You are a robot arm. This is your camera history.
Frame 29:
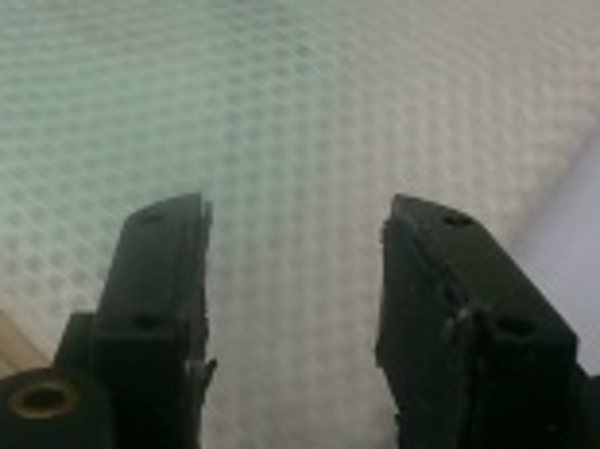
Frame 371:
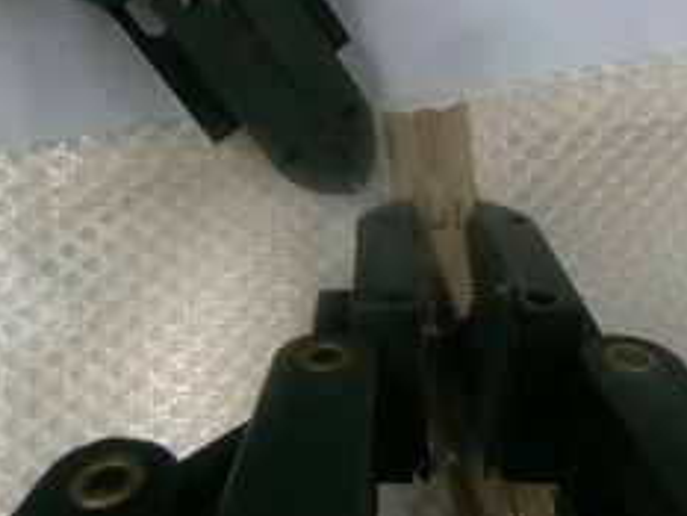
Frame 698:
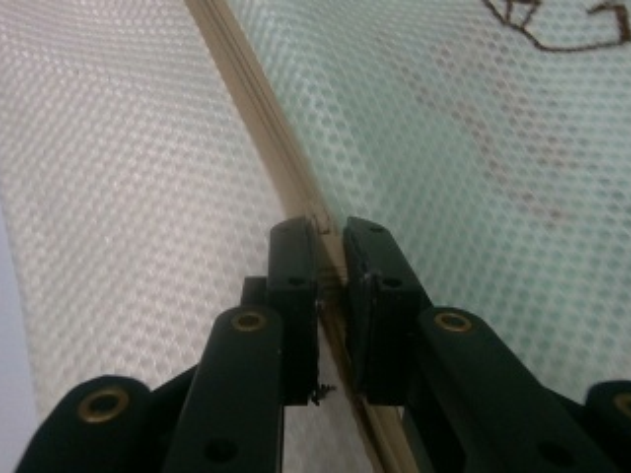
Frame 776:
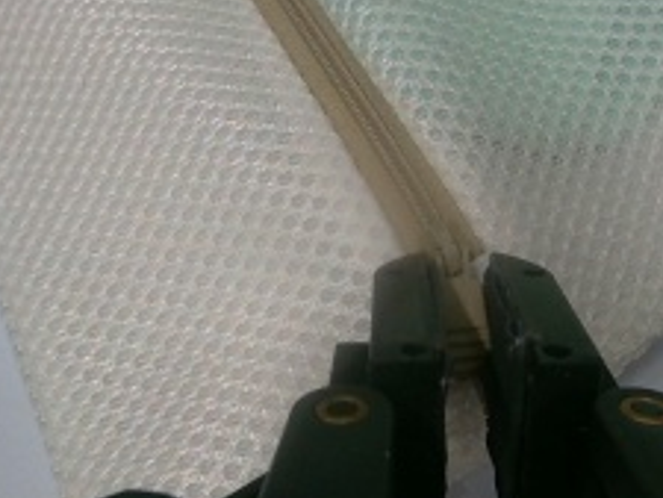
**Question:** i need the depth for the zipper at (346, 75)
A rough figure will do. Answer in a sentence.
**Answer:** The distance between the lens and the zipper at (346, 75) is 122 millimetres.

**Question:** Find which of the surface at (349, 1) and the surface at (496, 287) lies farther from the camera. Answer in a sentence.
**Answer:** Measured from the camera, the farther of the surface at (349, 1) and the surface at (496, 287) is the surface at (349, 1).

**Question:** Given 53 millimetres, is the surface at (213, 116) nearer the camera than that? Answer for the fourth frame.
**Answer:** No.

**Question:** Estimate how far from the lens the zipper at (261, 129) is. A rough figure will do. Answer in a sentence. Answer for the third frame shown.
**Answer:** The camera sees the zipper at (261, 129) at a depth of 115 millimetres.

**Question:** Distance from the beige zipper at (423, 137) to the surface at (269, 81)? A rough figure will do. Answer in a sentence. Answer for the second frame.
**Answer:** A string stretched from the surface at (269, 81) to the beige zipper at (423, 137) would measure 26 millimetres.

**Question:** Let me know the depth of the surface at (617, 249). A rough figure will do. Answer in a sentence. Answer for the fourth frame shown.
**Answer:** From where the picture was taken, the surface at (617, 249) is about 102 millimetres away.

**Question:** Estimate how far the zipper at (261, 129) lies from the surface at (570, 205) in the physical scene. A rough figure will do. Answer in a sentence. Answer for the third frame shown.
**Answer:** The distance of the surface at (570, 205) from the zipper at (261, 129) is about 91 millimetres.

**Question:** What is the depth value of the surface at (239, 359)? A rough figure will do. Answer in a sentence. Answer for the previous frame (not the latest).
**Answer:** Along the camera's viewing axis, the surface at (239, 359) is 61 millimetres out.

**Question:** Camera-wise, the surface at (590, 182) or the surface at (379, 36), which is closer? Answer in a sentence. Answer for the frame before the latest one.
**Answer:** Of the surface at (590, 182) and the surface at (379, 36), the lower depth value goes to the surface at (590, 182).

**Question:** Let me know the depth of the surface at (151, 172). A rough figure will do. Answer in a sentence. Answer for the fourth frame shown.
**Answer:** The z-distance from the camera to the surface at (151, 172) is 125 millimetres.

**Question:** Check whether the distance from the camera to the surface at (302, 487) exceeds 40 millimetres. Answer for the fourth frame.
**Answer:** Yes.

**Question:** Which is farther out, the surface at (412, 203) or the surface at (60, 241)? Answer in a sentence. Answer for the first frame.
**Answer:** Of the surface at (412, 203) and the surface at (60, 241), the one farther from the camera is the surface at (60, 241).

